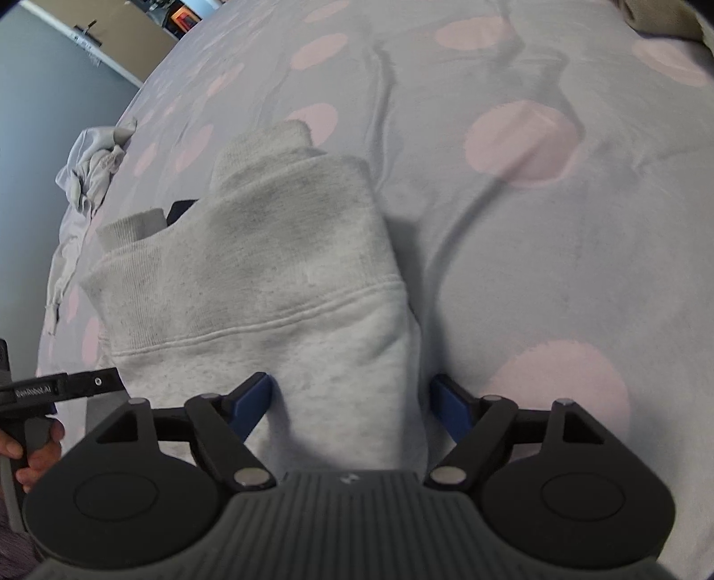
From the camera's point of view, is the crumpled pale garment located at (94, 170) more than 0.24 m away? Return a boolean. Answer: true
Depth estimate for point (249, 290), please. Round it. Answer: It's roughly 12 cm from the lens.
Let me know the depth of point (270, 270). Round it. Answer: 12 cm or so.
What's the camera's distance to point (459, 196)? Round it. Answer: Point (459, 196) sits about 17 cm away.
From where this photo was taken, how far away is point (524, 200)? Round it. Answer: Depth: 15 cm.
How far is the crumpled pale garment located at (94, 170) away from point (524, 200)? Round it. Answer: roughly 74 cm
